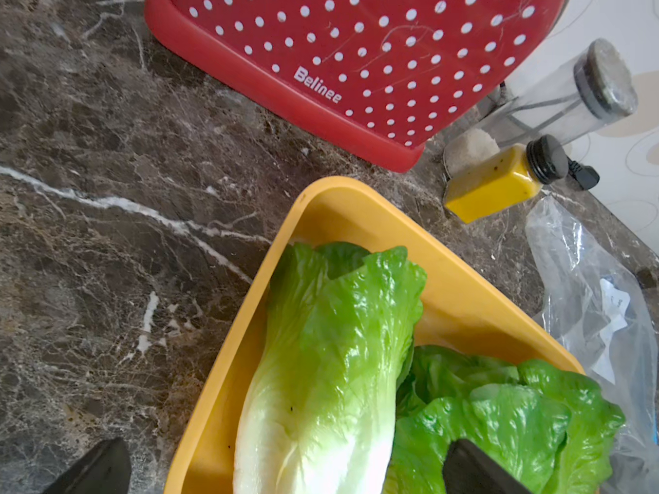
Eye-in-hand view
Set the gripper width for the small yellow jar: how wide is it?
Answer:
The small yellow jar is roughly 2.0in across.
